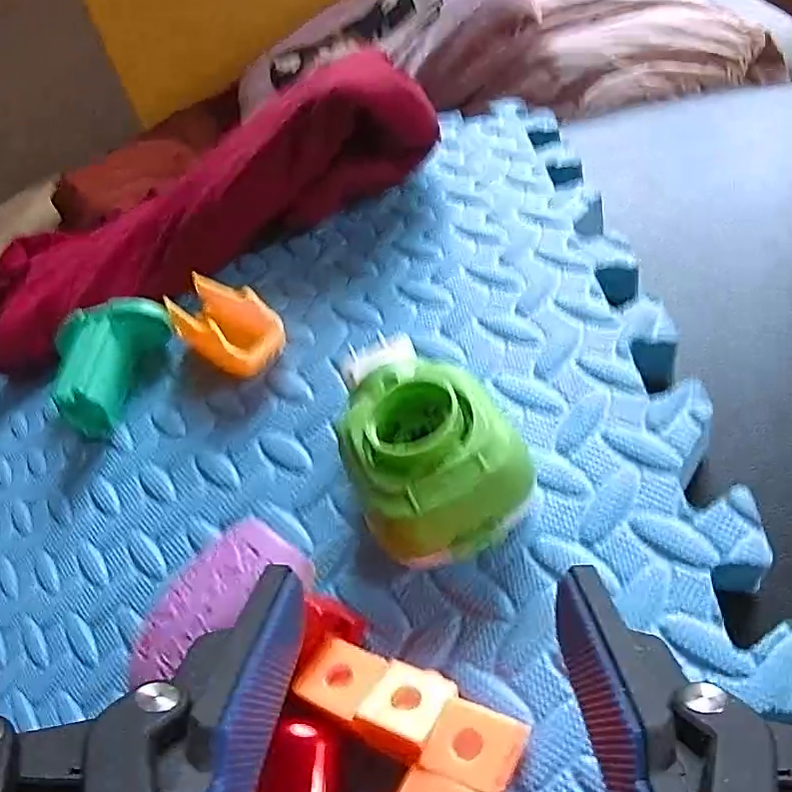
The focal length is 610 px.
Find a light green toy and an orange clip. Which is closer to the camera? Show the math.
Light green toy: pixel (438, 467), depth ~ 16.6 cm
Orange clip: pixel (239, 333), depth ~ 26.3 cm
Comparison: 16.6 < 26.3
Answer: light green toy
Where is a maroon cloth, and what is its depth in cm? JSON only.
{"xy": [344, 134], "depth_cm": 28.1}
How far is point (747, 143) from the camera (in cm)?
29.5
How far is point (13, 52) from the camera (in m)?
0.705
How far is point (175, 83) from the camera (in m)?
0.776
